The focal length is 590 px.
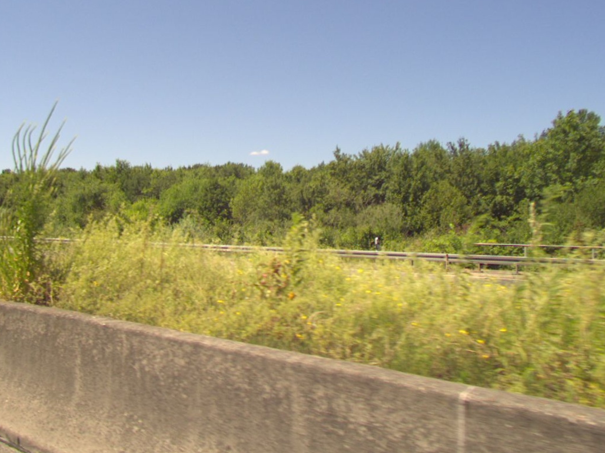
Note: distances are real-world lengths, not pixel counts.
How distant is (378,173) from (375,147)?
271 cm

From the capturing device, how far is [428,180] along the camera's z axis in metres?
46.0

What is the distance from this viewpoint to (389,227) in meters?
29.6

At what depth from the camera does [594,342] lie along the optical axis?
254 cm

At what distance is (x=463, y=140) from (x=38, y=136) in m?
51.6

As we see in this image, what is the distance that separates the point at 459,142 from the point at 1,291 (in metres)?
47.3

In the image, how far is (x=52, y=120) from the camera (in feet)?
14.2

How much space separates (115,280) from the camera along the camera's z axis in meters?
8.53

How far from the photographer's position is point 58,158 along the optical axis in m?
4.39

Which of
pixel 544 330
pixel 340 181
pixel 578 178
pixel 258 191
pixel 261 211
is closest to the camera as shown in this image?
pixel 544 330

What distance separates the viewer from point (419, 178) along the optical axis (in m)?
45.8

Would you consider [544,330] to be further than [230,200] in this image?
No

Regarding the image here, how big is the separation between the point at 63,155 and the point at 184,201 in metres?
63.6

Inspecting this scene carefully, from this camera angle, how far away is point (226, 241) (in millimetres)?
34918

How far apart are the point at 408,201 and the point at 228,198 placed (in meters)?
21.8

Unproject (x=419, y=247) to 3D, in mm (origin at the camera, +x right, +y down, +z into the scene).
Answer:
(825, 146, 4391)

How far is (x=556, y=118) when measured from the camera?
41127 millimetres

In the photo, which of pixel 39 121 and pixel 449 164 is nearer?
pixel 39 121

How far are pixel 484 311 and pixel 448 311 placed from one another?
21 cm

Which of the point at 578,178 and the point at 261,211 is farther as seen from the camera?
the point at 261,211

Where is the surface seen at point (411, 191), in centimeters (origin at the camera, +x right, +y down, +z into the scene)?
(797, -257, 4571)

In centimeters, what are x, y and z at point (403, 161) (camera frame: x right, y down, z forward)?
(754, -484, 4630)

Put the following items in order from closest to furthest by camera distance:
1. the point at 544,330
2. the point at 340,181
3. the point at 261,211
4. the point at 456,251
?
the point at 544,330 → the point at 456,251 → the point at 340,181 → the point at 261,211
